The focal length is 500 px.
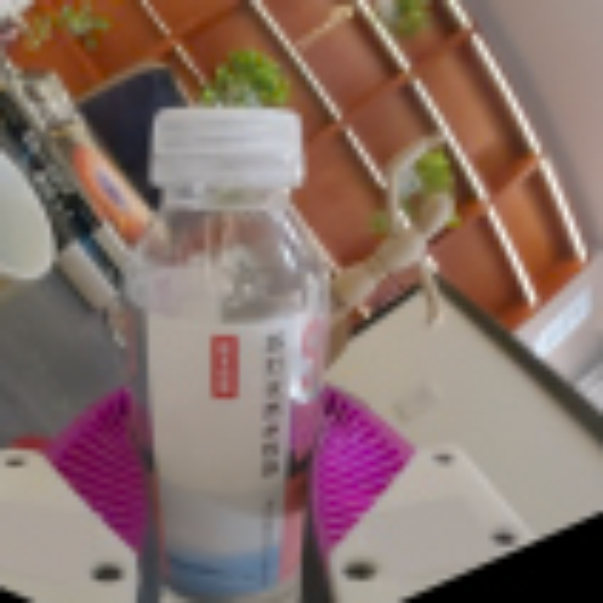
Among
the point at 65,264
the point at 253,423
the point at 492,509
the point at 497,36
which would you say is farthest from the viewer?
the point at 497,36

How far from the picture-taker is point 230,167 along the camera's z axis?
0.320 ft

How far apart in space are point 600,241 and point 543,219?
45.2 centimetres

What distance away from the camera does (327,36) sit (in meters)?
2.24

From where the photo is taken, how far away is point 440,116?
7.872 ft

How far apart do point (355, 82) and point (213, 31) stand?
775mm

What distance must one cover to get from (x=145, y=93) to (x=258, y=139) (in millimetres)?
994

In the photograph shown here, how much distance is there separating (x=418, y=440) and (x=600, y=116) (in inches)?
75.07

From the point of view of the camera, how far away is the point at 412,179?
2.34 meters

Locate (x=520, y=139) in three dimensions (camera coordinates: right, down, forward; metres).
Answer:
(1.295, -0.843, 2.562)

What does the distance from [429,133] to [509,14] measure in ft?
2.56

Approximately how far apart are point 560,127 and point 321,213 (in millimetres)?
1434

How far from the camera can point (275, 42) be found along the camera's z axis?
2.23 meters

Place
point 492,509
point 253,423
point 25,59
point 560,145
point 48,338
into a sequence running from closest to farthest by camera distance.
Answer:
1. point 492,509
2. point 253,423
3. point 48,338
4. point 25,59
5. point 560,145

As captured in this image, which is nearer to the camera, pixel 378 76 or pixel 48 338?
pixel 48 338

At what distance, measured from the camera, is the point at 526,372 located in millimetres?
950

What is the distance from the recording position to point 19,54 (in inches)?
79.44

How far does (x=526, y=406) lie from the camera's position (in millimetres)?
880

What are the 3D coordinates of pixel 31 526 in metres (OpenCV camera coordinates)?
(-0.045, 0.044, 0.073)

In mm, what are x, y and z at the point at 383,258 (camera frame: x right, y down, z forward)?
(82, -40, 490)

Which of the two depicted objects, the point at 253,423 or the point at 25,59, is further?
the point at 25,59

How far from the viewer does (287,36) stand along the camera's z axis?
2212 mm

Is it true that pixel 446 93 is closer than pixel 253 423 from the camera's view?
No
